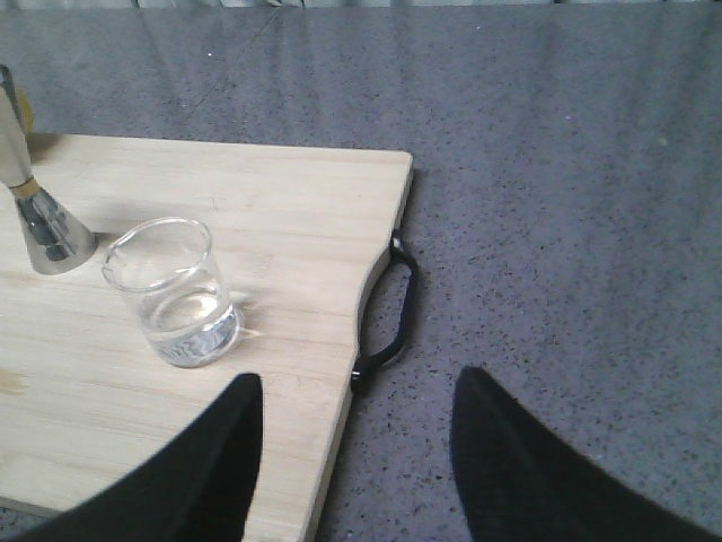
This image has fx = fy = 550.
Input: The black loop handle at (367, 364) closer than 8 in to the fingertips?
[a] No [b] Yes
Output: b
